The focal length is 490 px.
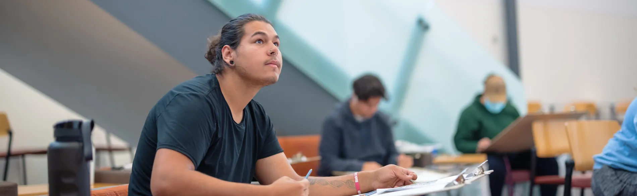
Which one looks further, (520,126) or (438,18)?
(438,18)

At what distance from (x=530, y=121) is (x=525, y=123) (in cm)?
3

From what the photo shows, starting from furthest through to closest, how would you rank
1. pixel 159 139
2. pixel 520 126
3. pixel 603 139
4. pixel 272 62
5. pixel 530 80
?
pixel 530 80 → pixel 520 126 → pixel 603 139 → pixel 272 62 → pixel 159 139

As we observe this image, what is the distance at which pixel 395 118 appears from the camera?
12.8 ft

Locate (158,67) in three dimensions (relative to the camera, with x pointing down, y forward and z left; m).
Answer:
(-0.23, 3.80, 1.24)

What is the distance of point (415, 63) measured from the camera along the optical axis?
395cm

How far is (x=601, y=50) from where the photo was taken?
29.4 feet

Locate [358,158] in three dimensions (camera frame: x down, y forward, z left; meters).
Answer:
(0.35, 2.84, -0.23)

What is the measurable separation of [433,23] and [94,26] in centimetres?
250

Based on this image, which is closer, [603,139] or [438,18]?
[603,139]

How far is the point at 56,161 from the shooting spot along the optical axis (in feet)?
3.66

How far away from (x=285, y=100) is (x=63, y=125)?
7.19 ft

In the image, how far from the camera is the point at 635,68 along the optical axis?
8.92 metres

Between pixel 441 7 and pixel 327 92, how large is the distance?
5130 millimetres

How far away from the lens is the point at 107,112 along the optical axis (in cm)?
455

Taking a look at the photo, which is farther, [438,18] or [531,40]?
[531,40]

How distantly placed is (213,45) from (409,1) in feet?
8.49

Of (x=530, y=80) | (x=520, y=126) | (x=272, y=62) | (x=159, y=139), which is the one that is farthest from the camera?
(x=530, y=80)

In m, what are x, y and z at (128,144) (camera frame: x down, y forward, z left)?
(0.50, 5.20, 2.01)

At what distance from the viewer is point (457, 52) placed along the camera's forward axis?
4.12 meters

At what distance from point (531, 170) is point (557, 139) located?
0.25 meters

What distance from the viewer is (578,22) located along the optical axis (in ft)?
28.9

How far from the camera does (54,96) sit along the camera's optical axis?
14.3ft
